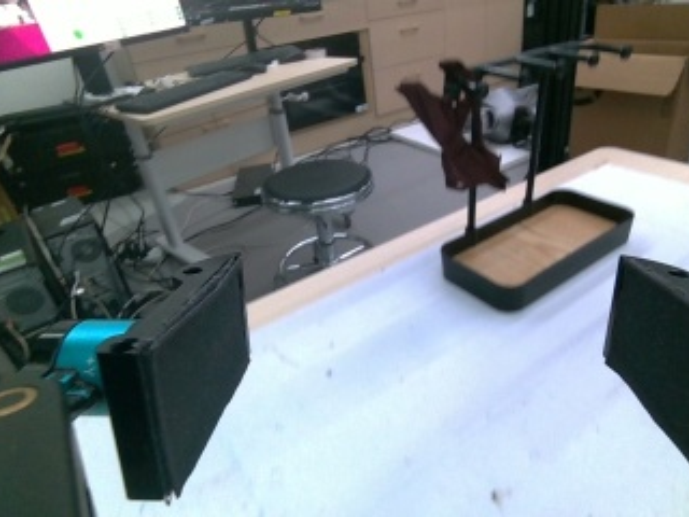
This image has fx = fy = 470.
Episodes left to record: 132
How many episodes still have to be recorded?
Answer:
There are 132 episodes still to record.
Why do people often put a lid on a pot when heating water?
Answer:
A lid keeps the heat in, so the water boils sooner.
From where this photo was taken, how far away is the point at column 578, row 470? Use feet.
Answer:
0.9 ft
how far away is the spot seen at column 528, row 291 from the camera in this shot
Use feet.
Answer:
1.3 ft
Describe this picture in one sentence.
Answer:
Two black gripper fingers are held over a white tabletop with a black rack on it, and a round stool, a desk and drawers are in the room behind.
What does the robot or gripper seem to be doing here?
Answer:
It seems to be working with a dark cloth-like item draped on a small black stand.
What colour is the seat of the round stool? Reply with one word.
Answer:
Black
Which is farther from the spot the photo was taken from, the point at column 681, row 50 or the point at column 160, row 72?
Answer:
The point at column 160, row 72
